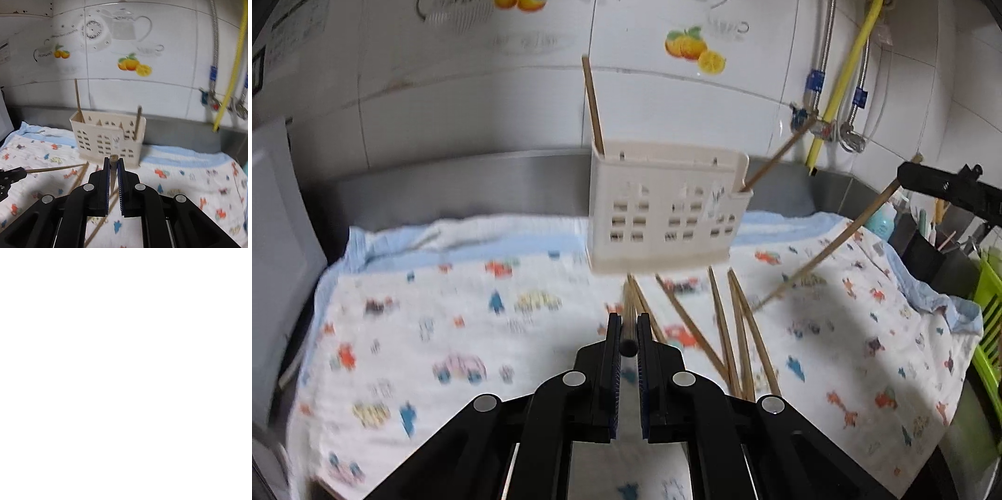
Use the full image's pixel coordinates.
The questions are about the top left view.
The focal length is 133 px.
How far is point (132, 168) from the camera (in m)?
0.38
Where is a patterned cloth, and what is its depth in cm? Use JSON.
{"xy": [177, 176], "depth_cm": 34.1}
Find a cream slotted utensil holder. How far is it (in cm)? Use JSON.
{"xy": [109, 139], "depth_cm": 33.1}
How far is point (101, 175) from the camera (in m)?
0.09
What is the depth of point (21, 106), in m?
0.54
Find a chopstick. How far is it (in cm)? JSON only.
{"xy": [56, 168], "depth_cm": 36.4}
